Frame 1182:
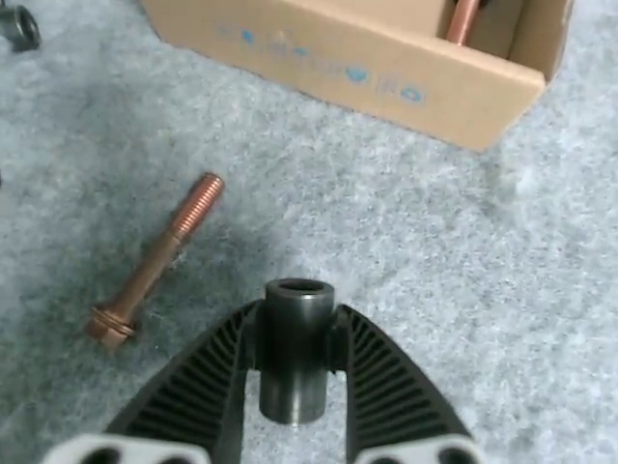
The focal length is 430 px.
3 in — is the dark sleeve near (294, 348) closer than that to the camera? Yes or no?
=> no
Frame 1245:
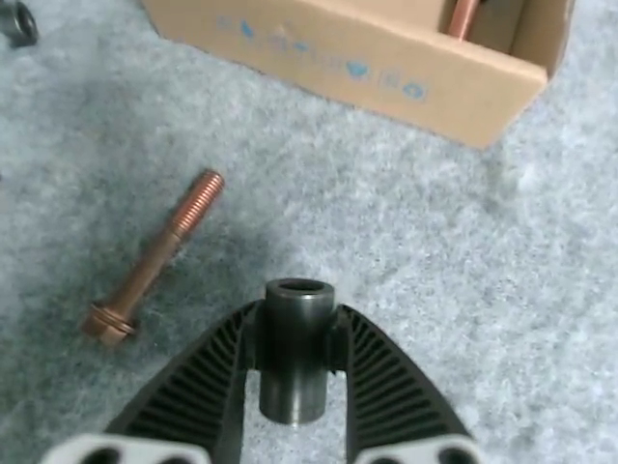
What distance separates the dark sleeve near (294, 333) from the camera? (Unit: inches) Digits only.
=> 4.5
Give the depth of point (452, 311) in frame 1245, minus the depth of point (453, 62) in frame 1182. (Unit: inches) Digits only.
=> 1.0
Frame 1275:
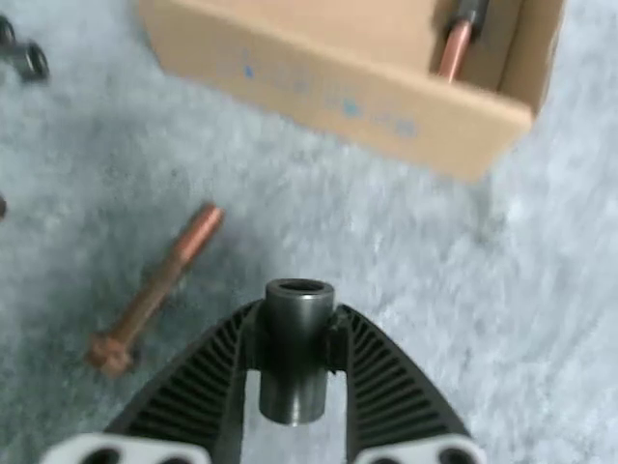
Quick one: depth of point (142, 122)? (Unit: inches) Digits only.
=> 7.6
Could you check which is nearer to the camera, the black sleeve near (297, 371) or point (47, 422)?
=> black sleeve near (297, 371)
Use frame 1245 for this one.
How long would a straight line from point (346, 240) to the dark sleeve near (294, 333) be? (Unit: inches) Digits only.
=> 2.6
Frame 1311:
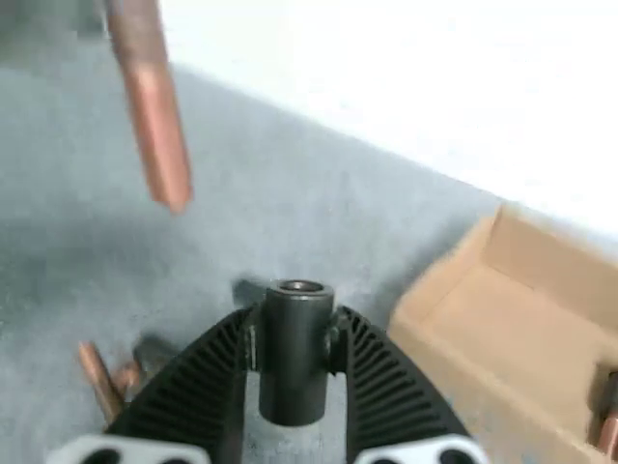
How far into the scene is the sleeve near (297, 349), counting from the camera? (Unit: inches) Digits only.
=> 4.5
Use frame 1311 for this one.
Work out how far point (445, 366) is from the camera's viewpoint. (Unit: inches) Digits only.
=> 9.1
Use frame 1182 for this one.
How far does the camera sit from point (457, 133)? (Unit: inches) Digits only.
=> 7.0
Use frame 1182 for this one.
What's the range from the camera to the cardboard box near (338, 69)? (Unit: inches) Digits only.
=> 6.5
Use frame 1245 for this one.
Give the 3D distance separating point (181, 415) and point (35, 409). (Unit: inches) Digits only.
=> 4.2
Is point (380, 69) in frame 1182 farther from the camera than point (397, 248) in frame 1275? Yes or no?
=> no
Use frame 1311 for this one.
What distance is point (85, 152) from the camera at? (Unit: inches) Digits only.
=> 16.9
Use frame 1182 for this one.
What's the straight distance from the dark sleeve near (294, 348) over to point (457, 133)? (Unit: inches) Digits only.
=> 4.5
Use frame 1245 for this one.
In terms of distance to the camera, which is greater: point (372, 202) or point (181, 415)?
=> point (372, 202)
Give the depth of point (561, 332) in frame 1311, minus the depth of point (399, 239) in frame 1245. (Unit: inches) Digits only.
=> 5.5
